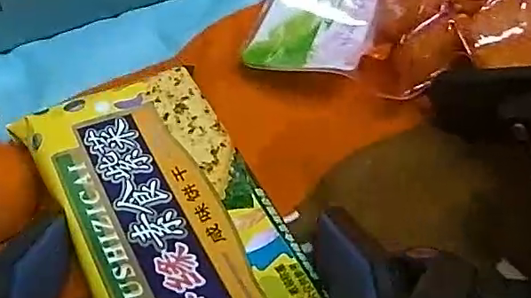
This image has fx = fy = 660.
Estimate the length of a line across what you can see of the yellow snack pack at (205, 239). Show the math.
Real span: about 4.7 cm
Edge pixels: (90, 293), (272, 208)
Span in the image = sqrt((272 - 90)^2 + (293 - 208)^2) = 201 px
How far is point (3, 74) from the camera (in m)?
0.22
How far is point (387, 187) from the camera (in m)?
0.16
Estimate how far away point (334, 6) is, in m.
0.20
